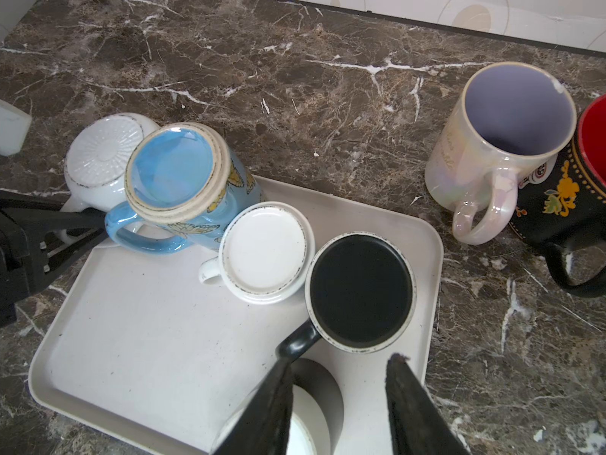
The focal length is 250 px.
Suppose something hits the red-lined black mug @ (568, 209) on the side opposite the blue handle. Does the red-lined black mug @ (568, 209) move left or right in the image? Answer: Left.
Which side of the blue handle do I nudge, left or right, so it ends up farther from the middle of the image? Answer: Right.
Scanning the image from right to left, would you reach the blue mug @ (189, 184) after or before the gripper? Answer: After.
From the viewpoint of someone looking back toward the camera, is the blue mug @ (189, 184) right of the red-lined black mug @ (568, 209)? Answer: Yes.
